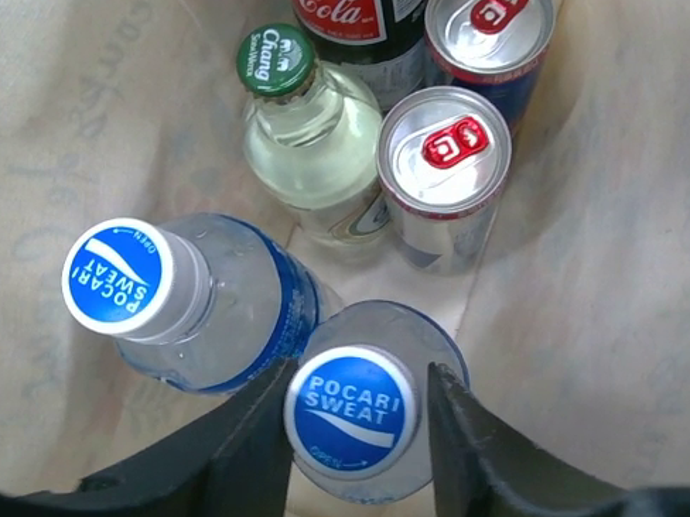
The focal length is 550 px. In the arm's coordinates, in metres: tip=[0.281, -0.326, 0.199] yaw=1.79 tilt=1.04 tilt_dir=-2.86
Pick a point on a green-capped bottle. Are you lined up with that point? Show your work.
Green-capped bottle: pixel (313, 116)
Where the gripper would land if lowered straight down: (361, 373)
Offset right in the picture ≈ -0.024 m
Offset up in the picture ≈ 0.094 m
Picture right, in the arm's axes = (cos(yaw), sin(yaw)) = (cos(1.79), sin(1.79)) = (-0.217, 0.976)
Picture up, in the arm's axes = (-sin(yaw), cos(yaw)) = (-0.976, -0.217)
Move = offset right × picture right + offset up × picture up = -0.024 × (-0.217, 0.976) + 0.094 × (-0.976, -0.217) = (-0.087, -0.044) m
Goal = tip + move = (0.281, -0.326) + (-0.087, -0.044) = (0.194, -0.370) m
Length of the move = √((-0.087)² + (-0.044)²) = 0.097 m
Lined up (within 0.02 m)? 0.097 ≥ 0.02, so no
